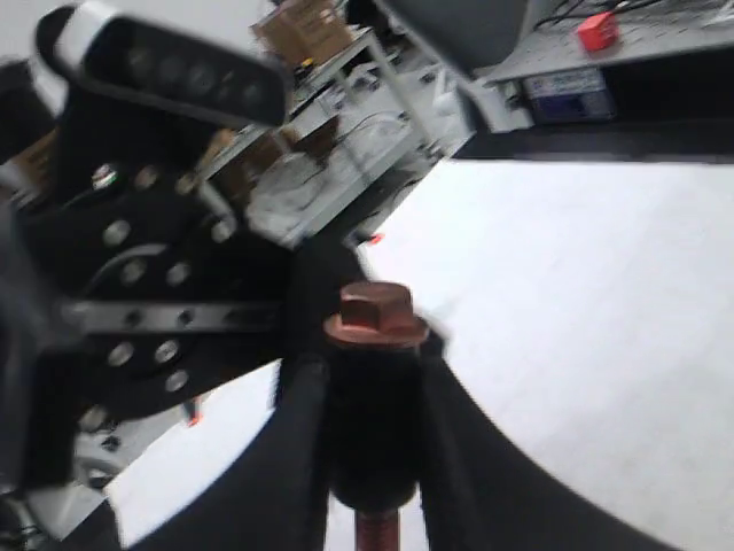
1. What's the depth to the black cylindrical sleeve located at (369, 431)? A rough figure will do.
The camera is 11cm from the black cylindrical sleeve located at (369, 431).
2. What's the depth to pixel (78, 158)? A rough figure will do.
The camera is 17cm from pixel (78, 158).
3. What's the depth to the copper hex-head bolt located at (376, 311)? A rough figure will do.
The camera is 11cm from the copper hex-head bolt located at (376, 311).
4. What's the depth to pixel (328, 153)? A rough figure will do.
The camera is 253cm from pixel (328, 153).
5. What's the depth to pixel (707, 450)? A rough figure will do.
The camera is 33cm from pixel (707, 450).
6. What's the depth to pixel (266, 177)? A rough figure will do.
The camera is 242cm from pixel (266, 177).
